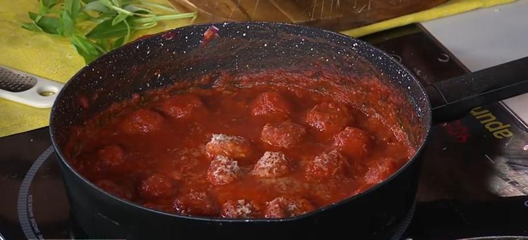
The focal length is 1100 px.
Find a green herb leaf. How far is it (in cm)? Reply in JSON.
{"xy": [109, 30], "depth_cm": 114.2}
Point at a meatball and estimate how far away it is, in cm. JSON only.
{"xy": [287, 207], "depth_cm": 84.1}
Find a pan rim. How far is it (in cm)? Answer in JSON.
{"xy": [250, 220], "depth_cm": 76.3}
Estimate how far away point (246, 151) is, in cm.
91.9
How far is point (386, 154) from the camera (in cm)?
93.2
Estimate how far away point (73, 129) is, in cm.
94.3
